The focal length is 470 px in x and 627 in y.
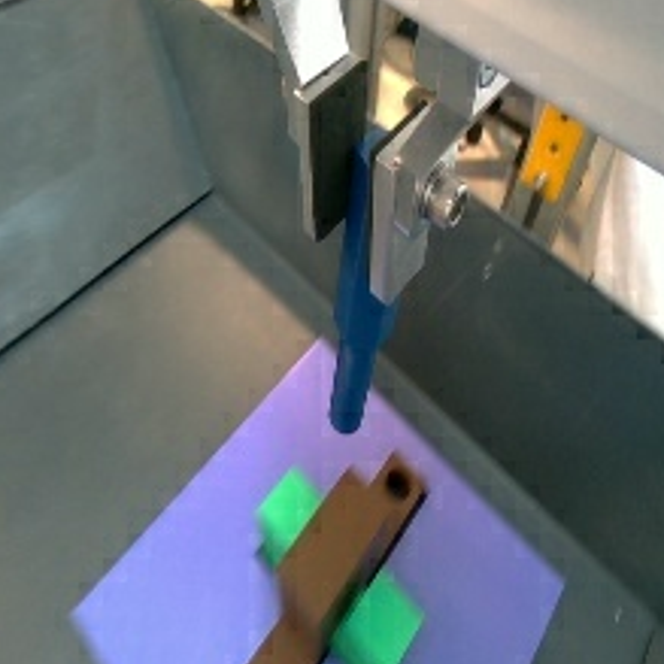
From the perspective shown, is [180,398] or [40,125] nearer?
[180,398]

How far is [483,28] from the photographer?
2.83 inches

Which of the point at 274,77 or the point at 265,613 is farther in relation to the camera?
the point at 274,77

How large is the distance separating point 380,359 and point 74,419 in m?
0.283

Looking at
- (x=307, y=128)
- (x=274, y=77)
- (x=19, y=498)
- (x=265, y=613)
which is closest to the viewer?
(x=307, y=128)

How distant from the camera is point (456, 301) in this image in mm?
397

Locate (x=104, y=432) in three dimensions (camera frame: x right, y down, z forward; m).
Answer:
(-0.199, 0.066, 0.414)

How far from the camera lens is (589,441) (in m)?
0.356

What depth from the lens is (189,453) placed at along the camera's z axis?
1.341ft

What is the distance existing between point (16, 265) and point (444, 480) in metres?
0.419

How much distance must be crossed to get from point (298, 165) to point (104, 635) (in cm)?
33.4

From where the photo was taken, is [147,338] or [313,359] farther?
[147,338]

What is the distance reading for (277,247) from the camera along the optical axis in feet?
1.702

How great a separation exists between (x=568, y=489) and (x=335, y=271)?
0.254 m

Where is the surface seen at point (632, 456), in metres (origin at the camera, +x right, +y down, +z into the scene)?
(0.219, 0.068, 0.338)

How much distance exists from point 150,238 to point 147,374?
13.9cm

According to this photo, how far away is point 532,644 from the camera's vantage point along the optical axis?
0.298 m

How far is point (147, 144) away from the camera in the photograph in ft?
1.718

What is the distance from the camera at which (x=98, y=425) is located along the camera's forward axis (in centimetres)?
41.6

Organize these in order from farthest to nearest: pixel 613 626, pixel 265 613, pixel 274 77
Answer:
pixel 274 77 → pixel 613 626 → pixel 265 613

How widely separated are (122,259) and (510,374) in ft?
1.315

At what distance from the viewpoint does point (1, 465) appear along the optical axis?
0.395 metres

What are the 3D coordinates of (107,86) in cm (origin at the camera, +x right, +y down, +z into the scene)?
(-23.8, -19.6, 50.4)
